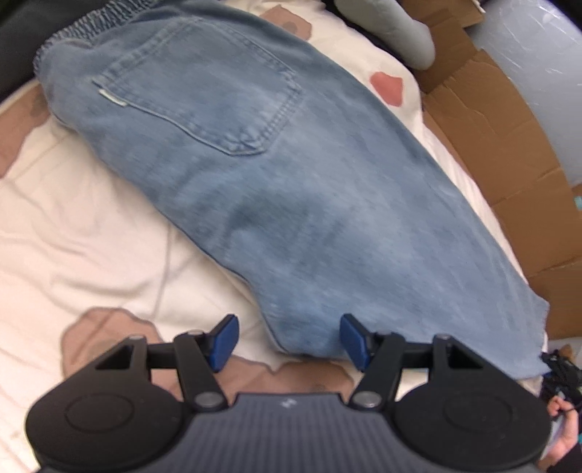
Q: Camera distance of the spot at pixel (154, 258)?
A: 15.5 centimeters.
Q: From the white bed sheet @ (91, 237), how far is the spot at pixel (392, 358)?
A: 18.5 centimeters.
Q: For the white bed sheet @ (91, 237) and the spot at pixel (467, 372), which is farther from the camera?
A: The white bed sheet @ (91, 237).
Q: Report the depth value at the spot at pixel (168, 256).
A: 15.9 centimeters.
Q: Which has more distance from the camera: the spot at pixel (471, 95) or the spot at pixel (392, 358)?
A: The spot at pixel (471, 95).
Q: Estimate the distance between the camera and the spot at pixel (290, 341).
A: 16.8 centimeters.
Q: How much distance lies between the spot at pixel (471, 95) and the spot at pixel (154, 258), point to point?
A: 58.8 centimeters.
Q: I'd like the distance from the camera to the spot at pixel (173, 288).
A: 15.7 centimeters.
